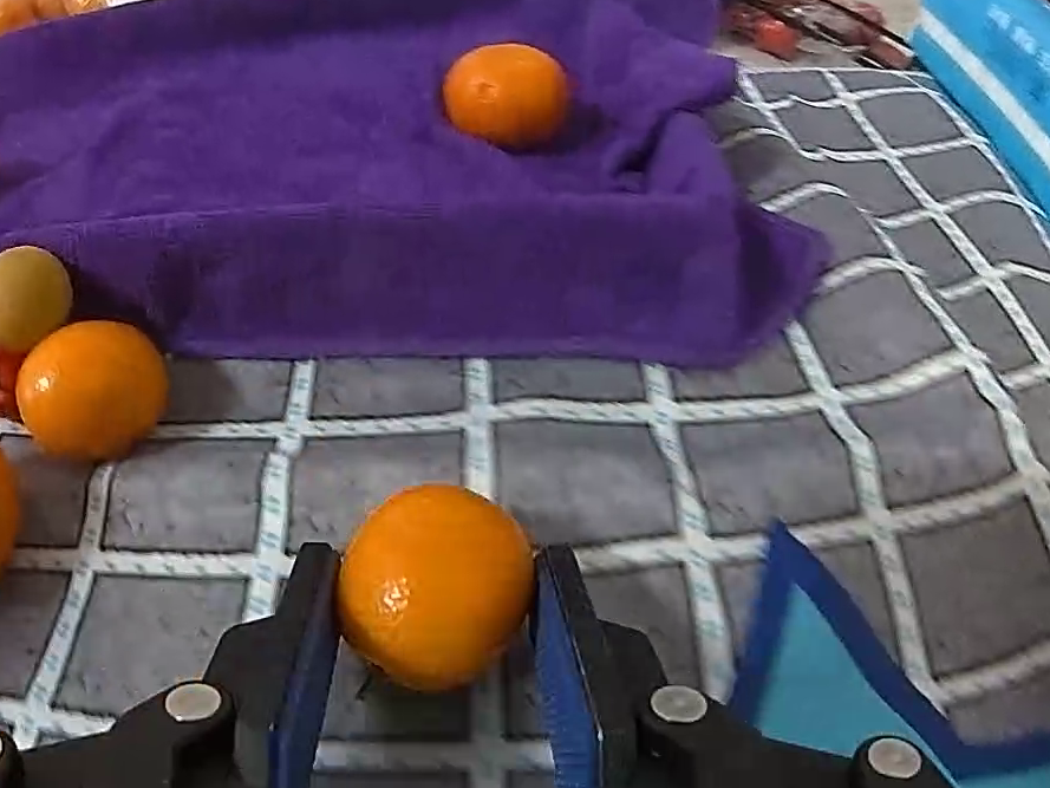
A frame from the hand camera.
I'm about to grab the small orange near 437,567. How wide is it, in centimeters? I'd say 2.8cm.
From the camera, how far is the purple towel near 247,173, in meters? The depth is 0.232m.
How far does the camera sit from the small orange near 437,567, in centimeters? I'd say 10.2cm.
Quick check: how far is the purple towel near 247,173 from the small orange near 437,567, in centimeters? ~17.4cm
